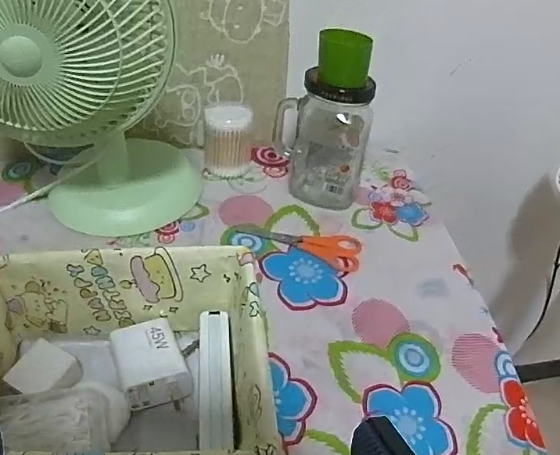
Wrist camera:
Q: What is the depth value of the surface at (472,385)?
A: 36.9 centimeters
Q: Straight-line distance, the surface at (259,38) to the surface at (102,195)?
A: 26.1 centimeters
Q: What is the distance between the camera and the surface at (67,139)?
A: 38.8 centimeters
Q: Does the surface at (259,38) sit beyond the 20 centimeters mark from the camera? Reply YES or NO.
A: YES
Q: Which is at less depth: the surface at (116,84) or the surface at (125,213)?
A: The surface at (116,84)
